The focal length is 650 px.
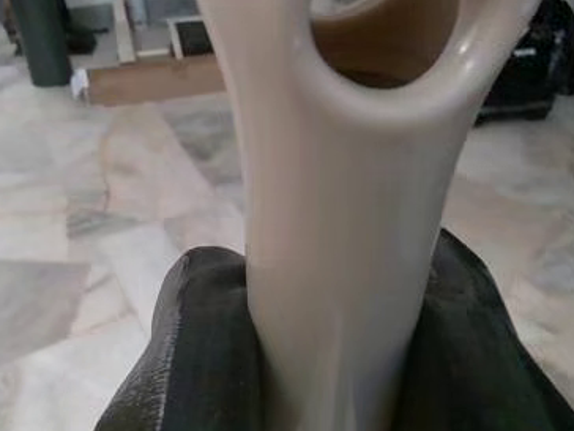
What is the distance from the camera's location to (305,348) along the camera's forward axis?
7.2 cm

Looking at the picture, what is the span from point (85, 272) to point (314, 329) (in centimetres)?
121.1

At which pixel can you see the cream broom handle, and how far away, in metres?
(342, 150), 0.059 metres

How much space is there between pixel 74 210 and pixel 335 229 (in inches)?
54.47

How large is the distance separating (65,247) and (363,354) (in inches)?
50.54

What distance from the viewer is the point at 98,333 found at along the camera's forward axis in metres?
1.089

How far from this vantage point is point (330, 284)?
0.216 ft

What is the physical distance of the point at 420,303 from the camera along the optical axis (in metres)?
0.074

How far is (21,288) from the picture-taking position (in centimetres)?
117.9

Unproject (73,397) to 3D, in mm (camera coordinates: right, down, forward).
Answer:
(-335, 285, 988)

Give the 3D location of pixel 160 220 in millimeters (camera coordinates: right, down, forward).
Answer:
(-265, 11, 1341)

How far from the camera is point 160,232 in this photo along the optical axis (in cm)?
130.7

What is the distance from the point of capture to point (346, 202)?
61 mm

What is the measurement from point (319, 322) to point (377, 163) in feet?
0.064

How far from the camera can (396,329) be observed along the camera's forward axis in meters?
0.072

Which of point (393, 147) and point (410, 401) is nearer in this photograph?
point (393, 147)
